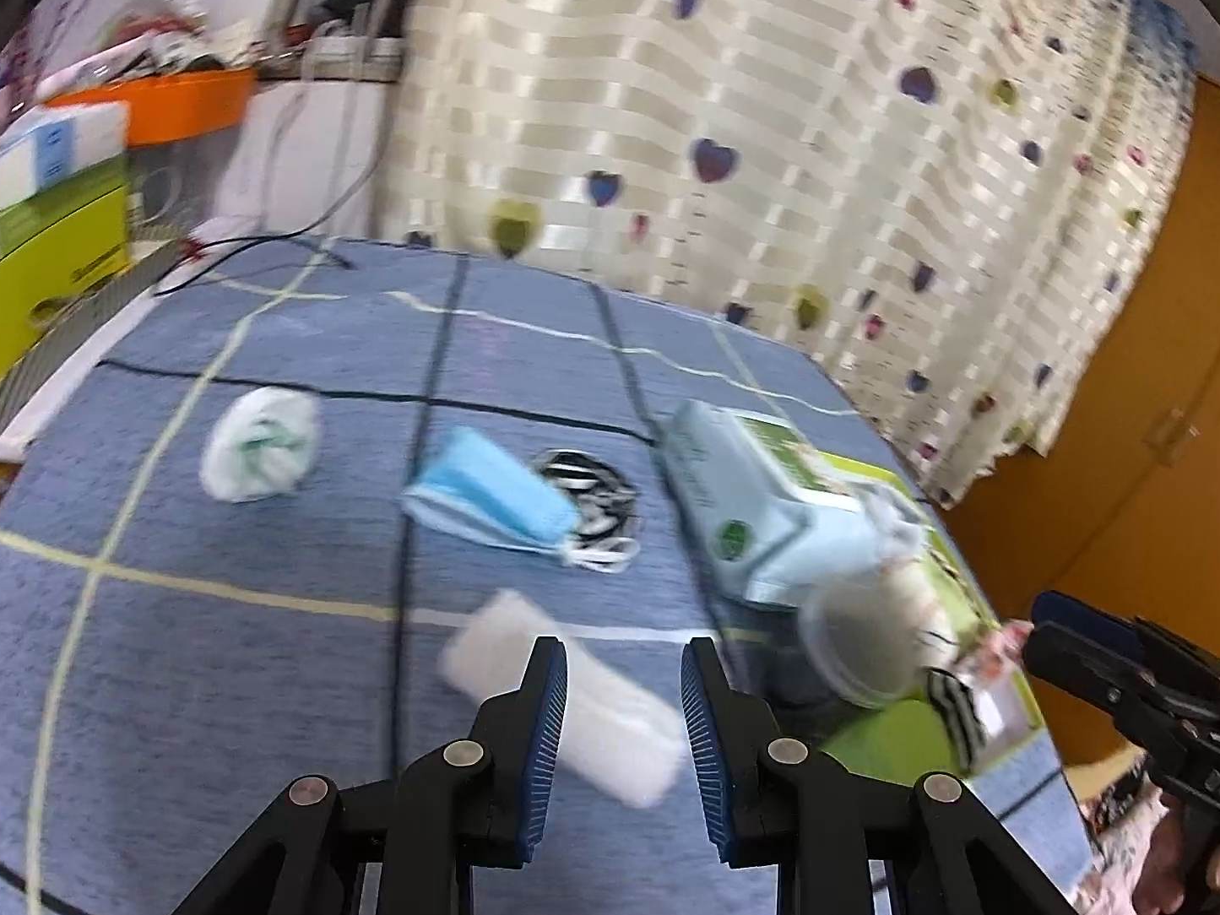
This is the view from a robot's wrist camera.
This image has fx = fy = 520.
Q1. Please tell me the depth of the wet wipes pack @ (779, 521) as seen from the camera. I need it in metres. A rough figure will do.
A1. The camera is 0.28 metres from the wet wipes pack @ (779, 521).

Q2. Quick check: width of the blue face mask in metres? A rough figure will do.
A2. That'd be about 0.05 metres.

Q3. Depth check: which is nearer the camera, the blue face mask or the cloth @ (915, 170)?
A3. It looks like the blue face mask is nearer.

